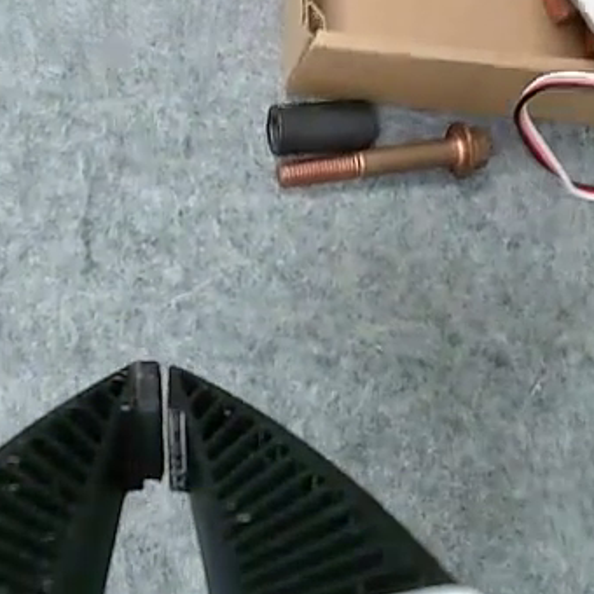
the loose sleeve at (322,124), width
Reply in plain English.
The loose sleeve at (322,124) is approximately 18 mm in width.

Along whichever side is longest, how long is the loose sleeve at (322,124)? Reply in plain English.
A ruler laid along the loose sleeve at (322,124) would read about 40 mm.

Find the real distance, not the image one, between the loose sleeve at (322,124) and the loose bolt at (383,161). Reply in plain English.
From the loose sleeve at (322,124) to the loose bolt at (383,161) it is 25 mm.

